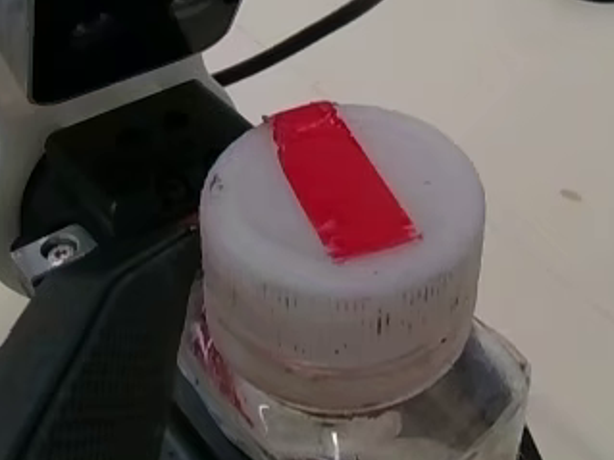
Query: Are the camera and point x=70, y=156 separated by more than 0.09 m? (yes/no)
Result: Yes.
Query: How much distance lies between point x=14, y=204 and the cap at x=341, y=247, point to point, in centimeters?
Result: Close to 10.5 cm.
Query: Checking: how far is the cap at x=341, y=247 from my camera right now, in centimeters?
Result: Somewhere near 10.1 cm.
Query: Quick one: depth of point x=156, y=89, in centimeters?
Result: 17.5 cm.
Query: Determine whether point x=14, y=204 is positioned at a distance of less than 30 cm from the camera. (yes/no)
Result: Yes.
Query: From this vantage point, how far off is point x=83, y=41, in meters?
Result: Approximately 0.132 m.
